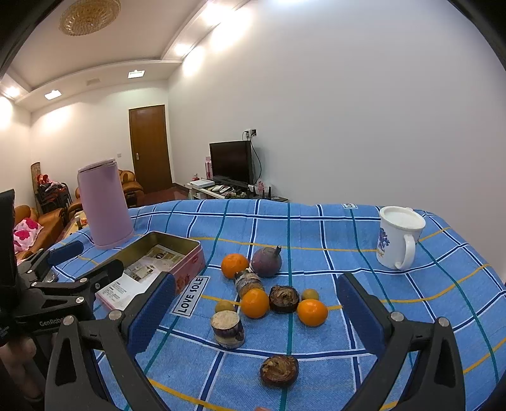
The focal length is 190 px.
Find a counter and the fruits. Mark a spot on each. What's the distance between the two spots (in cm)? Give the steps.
Counter: pixel (348, 240), depth ≈ 38.8 cm
Fruits: pixel (253, 303), depth ≈ 23.2 cm
Gap across the image ≈ 21.4 cm
Depth gap = 38.8 - 23.2 = 15.6 cm
Straight-line distance = √(gap across the image² + depth gap²) = √(21.4² + 15.6²) = 26.5 cm
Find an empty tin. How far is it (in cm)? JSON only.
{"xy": [177, 250], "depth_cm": 38.6}
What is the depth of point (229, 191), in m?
2.034
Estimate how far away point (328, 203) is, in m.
1.445
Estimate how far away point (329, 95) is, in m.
1.133
